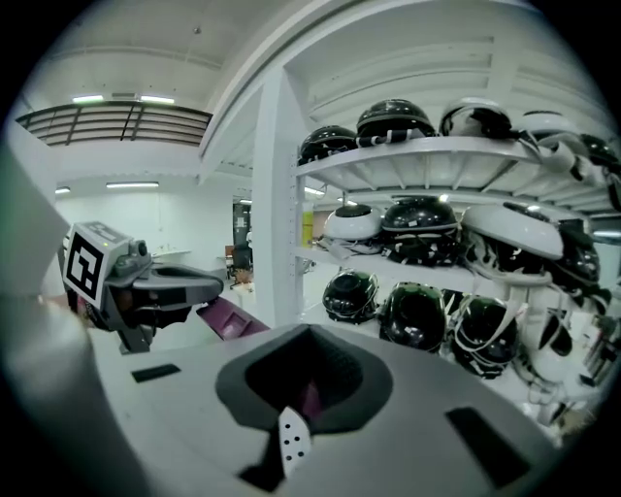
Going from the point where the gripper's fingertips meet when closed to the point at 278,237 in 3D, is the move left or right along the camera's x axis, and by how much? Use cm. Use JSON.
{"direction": "left", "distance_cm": 16.0}

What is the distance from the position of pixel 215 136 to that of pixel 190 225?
2478mm

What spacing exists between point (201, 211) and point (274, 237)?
3640 millimetres

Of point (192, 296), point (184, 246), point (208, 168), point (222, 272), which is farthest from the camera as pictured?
point (222, 272)

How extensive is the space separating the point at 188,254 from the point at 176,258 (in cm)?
32.2

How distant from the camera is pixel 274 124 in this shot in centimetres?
62.5

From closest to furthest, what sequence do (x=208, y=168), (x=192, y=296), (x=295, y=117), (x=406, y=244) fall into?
(x=192, y=296) → (x=406, y=244) → (x=295, y=117) → (x=208, y=168)

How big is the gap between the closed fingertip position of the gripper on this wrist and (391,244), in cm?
49.9

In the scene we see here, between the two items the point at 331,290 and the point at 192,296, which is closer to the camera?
the point at 192,296

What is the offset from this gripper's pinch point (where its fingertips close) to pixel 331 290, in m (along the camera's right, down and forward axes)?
(0.126, 0.188, 0.749)

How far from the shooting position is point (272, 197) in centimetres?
68.9

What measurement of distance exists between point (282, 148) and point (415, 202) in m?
0.678

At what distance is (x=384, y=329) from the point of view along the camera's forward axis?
1.973 ft

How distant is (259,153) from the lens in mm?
724

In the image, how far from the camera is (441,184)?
2.164 feet

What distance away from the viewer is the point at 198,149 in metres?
2.024

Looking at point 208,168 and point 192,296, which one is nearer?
point 192,296

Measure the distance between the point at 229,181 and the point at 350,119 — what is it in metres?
3.485

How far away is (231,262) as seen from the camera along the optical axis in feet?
11.677

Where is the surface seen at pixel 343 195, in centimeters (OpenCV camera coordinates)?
(26.3, -44.3, 113.1)

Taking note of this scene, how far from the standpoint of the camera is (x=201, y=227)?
3.180m

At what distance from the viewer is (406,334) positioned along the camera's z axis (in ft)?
1.652

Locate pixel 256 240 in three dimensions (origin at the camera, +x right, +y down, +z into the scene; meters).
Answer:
(-0.314, -0.058, 0.813)

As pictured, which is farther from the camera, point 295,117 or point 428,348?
point 295,117

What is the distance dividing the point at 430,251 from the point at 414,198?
0.218 meters

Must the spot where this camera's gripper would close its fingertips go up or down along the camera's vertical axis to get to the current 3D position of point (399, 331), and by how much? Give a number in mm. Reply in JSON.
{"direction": "down", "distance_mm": 296}

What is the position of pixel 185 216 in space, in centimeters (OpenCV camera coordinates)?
(-303.7, -81.0, 287.9)
